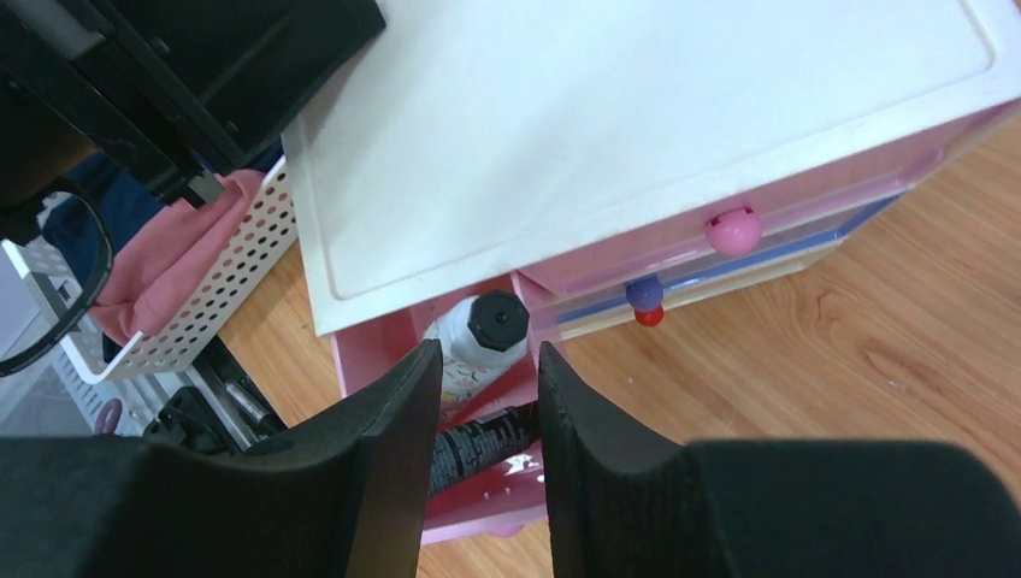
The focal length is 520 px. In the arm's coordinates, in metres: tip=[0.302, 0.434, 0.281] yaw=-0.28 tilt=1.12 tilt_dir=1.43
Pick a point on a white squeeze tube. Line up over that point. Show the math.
White squeeze tube: pixel (479, 330)
Where the gripper would land: (484, 354)
Offset right in the image: about 0.003 m
Offset up in the image: about 0.005 m
Image right, in the arm's axes = (cos(yaw), sin(yaw)) = (cos(-0.28), sin(-0.28)) = (0.961, -0.276)
Image up, in the arm's axes = (-sin(yaw), cos(yaw)) = (0.276, 0.961)
Move = offset right * image right + offset up * image up = 0.003 * (0.961, -0.276) + 0.005 * (0.276, 0.961) = (0.004, 0.004) m
New position = tip + move = (0.302, 0.434) + (0.004, 0.004) = (0.306, 0.438) m
Length of the move = sqrt(0.004^2 + 0.004^2) = 0.006 m
Lined up to begin with (within 0.02 m)? 0.006 < 0.02, so yes
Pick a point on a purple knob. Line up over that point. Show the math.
Purple knob: pixel (643, 294)
Where the gripper would land: (484, 354)
Offset right in the image: about 0.043 m
Offset up in the image: about 0.043 m
Image right, in the arm's axes = (cos(yaw), sin(yaw)) = (cos(-0.28), sin(-0.28)) = (0.961, -0.276)
Image up, in the arm's axes = (-sin(yaw), cos(yaw)) = (0.276, 0.961)
Move = offset right * image right + offset up * image up = 0.043 * (0.961, -0.276) + 0.043 * (0.276, 0.961) = (0.053, 0.029) m
New position = tip + move = (0.302, 0.434) + (0.053, 0.029) = (0.355, 0.463) m
Length of the move = sqrt(0.053^2 + 0.029^2) = 0.060 m
Lined up to begin with (within 0.02 m)? 0.060 >= 0.02, so no
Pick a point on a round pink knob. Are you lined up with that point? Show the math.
Round pink knob: pixel (732, 228)
Where the gripper would land: (484, 354)
Offset right in the image: about 0.076 m
Offset up in the image: about 0.047 m
Image right, in the arm's axes = (cos(yaw), sin(yaw)) = (cos(-0.28), sin(-0.28)) = (0.961, -0.276)
Image up, in the arm's axes = (-sin(yaw), cos(yaw)) = (0.276, 0.961)
Move = offset right * image right + offset up * image up = 0.076 * (0.961, -0.276) + 0.047 * (0.276, 0.961) = (0.086, 0.024) m
New position = tip + move = (0.302, 0.434) + (0.086, 0.024) = (0.388, 0.458) m
Length of the move = sqrt(0.086^2 + 0.024^2) = 0.089 m
Lined up (within 0.02 m)? 0.089 >= 0.02, so no
